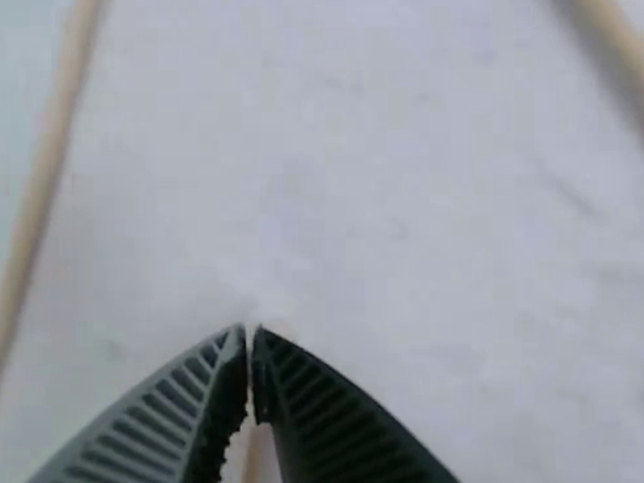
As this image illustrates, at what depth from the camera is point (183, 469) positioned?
0.092m

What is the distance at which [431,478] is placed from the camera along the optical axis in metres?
0.093

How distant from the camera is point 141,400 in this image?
0.103m

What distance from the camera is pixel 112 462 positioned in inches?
3.59

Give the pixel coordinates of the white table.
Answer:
(323, 158)

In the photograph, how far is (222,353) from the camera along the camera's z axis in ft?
0.394

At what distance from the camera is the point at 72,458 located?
0.091 m

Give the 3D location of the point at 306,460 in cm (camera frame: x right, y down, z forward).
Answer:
(-0.3, 3.6, 9.8)

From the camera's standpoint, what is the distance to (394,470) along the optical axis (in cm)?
9.5

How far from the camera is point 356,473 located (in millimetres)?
95

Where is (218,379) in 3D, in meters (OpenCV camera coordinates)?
(-0.019, 0.026, 0.112)
